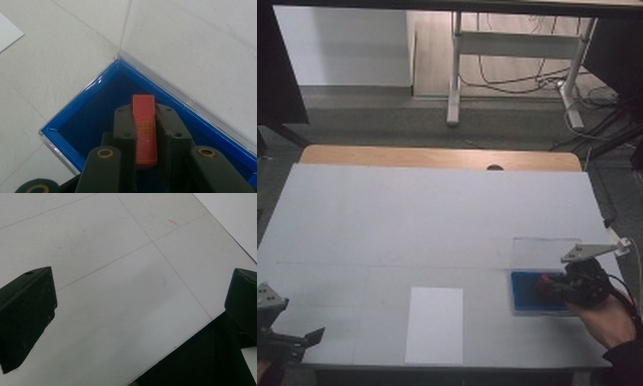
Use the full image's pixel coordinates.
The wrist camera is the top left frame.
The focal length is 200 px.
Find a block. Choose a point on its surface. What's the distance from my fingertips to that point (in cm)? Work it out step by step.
Where the fingertips would meet: at (141, 121), depth ≈ 11.2 cm
Block: at (144, 129), depth ≈ 9.5 cm
Ahead = object depth - fingertip depth = 9.5 - 11.2 = -1.7 cm
Right of the fingertips ≈ 0.0 cm
Down from the fingertips ≈ 0.3 cm
Straight-line distance = √(ahead² + right² + down²) = √((-1.7)² + 0.0² + 0.3²) = 1.7 cm
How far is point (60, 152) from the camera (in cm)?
13.6
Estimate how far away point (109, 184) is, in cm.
5.6
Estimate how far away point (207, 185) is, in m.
0.06
